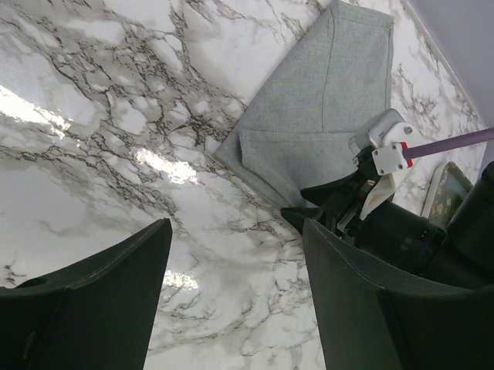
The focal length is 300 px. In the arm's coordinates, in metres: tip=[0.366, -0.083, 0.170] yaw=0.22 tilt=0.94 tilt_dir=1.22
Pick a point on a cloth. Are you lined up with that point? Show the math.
Cloth: at (285, 146)
Going straight down, the gripper lands at: (140, 192)
Gap right in the picture ≈ 0.168 m
Gap up in the picture ≈ 0.041 m
Picture right, in the arm's axes = (cos(yaw), sin(yaw)) = (cos(0.22), sin(0.22)) = (0.976, 0.218)
Picture up, in the arm's axes = (-sin(yaw), cos(yaw)) = (-0.218, 0.976)
Move = gap right × picture right + gap up × picture up = 0.168 × (0.976, 0.218) + 0.041 × (-0.218, 0.976) = (0.155, 0.077) m
New position = tip + move = (0.366, -0.083) + (0.155, 0.077) = (0.521, -0.006) m
Distance to move = √(0.155² + 0.077²) = 0.173 m
Lined up (within 0.02 m)? 0.173 ≥ 0.02, so no
